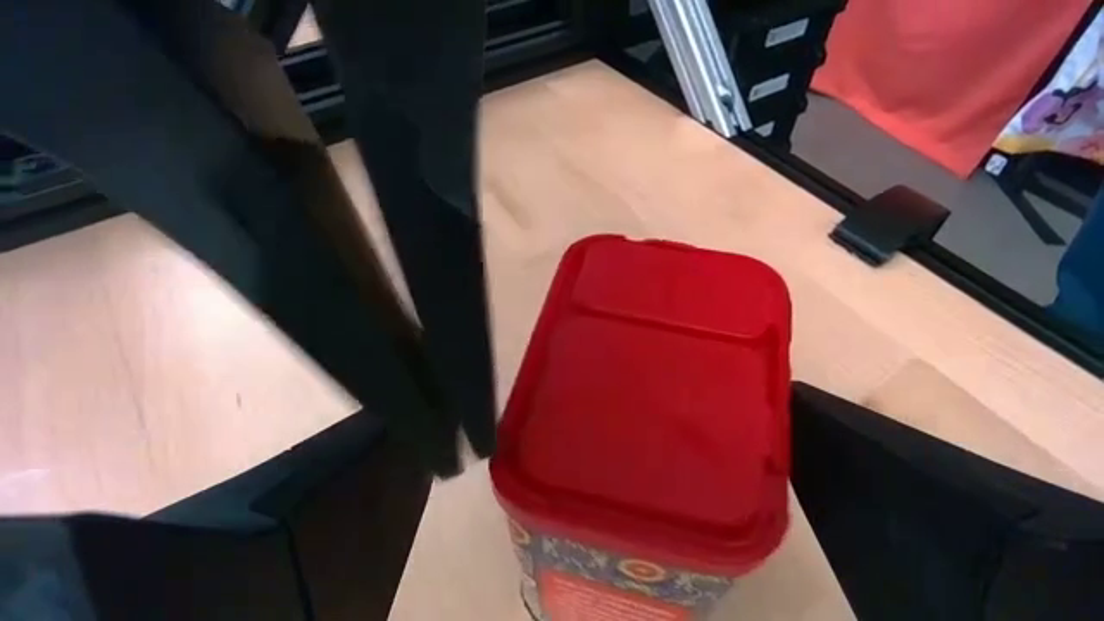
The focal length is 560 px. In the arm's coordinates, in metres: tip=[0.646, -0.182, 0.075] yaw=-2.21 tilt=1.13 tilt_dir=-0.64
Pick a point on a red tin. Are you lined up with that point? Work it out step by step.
Red tin: at (647, 414)
Where the gripper would land if it went straight down: (608, 413)
Gap right in the image: about 0.005 m
Gap up in the image: about -0.011 m
Image right, in the arm's axes = (cos(yaw), sin(yaw)) = (cos(-2.21), sin(-2.21)) = (-0.597, -0.803)
Image up, in the arm's axes = (-sin(yaw), cos(yaw)) = (0.803, -0.597)
Move = gap right * image right + gap up * image up = 0.005 * (-0.597, -0.803) + (-0.011) * (0.803, -0.597) = (-0.012, 0.003) m
New position = tip + move = (0.646, -0.182) + (-0.012, 0.003) = (0.634, -0.179) m
Length of the move = sqrt((-0.012)^2 + 0.003^2) = 0.012 m
Lined up (within 0.02 m)? 0.012 < 0.02, so yes
